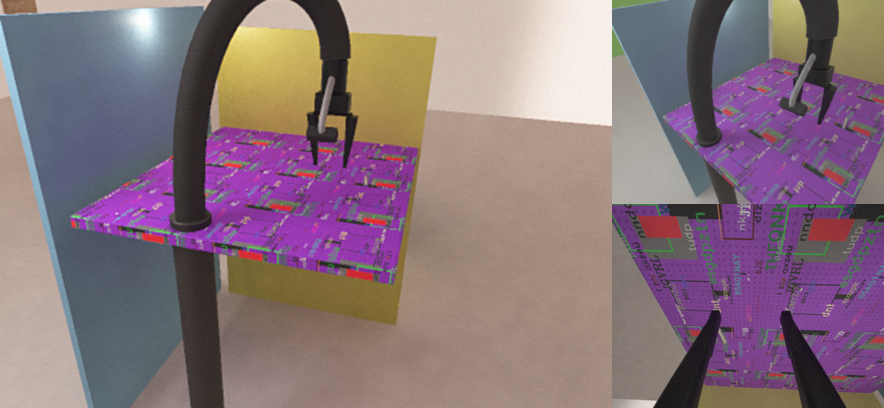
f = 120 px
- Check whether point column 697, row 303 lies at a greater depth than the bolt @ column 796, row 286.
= yes
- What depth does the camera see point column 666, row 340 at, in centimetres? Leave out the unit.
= 164.9
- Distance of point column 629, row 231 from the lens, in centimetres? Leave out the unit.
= 16.6
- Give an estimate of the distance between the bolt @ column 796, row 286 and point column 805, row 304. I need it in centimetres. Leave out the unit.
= 5.0
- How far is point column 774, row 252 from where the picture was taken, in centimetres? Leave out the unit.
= 17.6
